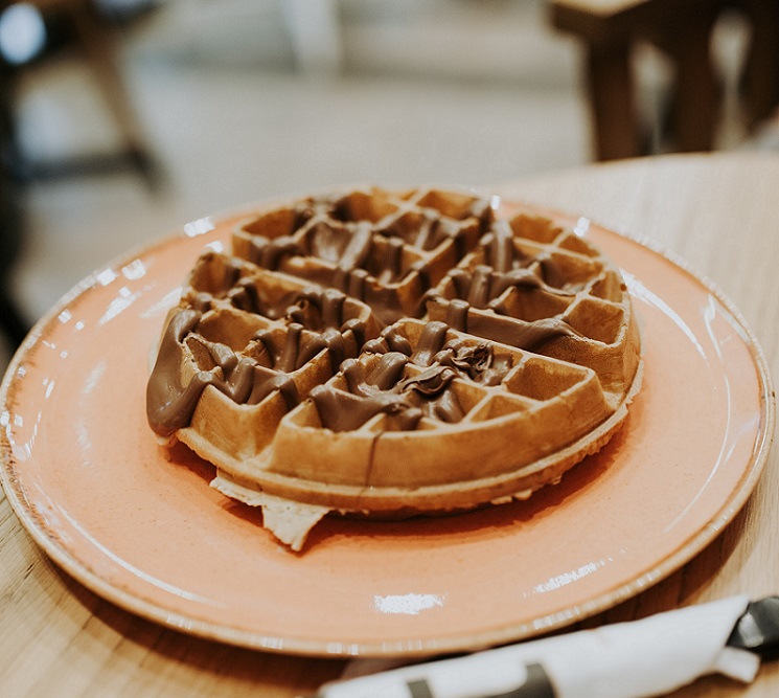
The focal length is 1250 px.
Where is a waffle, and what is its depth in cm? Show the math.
Pixel: (394, 359)
Opposite edges: (152, 380), (637, 334)
Size in pixels = √((637 − 152)² + (380 − 334)²) = 487 px
Actual size ≈ 17.5 cm
Depth = focal length × actual size / size in pixels = 1250 × 17.5 / 487 = 44.9 cm
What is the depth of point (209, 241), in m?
0.560
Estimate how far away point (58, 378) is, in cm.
48.2
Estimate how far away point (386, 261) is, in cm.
51.3
